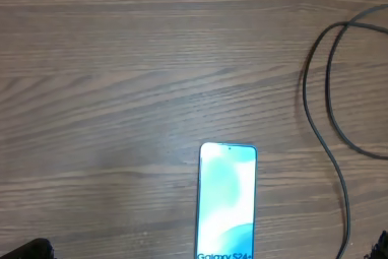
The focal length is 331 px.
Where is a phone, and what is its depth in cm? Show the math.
Position in the image: (212, 253)
Opposite edges: (198, 204), (254, 207)
Size in the image = √((254 - 198)² + (207 - 204)²) = 56 px
Actual size ≈ 7.4 cm
Distance = focal length · actual size / size in the image = 331 · 7.4 / 56 = 43.7 cm
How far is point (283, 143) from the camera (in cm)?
45.9
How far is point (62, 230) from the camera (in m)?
0.391
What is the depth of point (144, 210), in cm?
41.3
